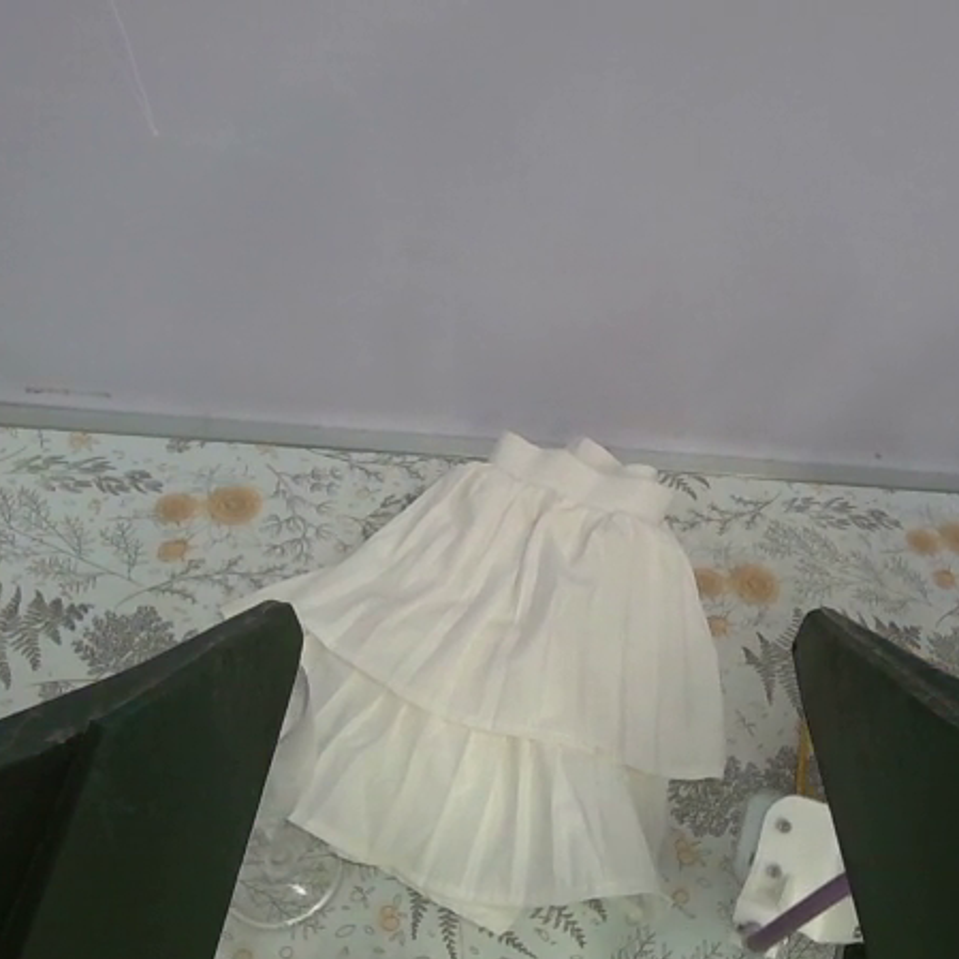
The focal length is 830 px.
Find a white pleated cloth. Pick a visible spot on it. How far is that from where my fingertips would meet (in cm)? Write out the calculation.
Where the fingertips would meet: pixel (537, 628), depth ≈ 14.9 cm
White pleated cloth: pixel (507, 661), depth ≈ 52.0 cm
Forward = object depth - fingertip depth = 52.0 - 14.9 = 37.1 cm
Right of the fingertips ≈ -2.8 cm
Down from the fingertips ≈ 6.7 cm
Total distance = √(forward² + right² + down²) = √(37.1² + (-2.8)² + 6.7²) = 37.8 cm
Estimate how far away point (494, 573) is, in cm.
57.0
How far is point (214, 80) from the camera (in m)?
0.478
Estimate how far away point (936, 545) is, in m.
0.721
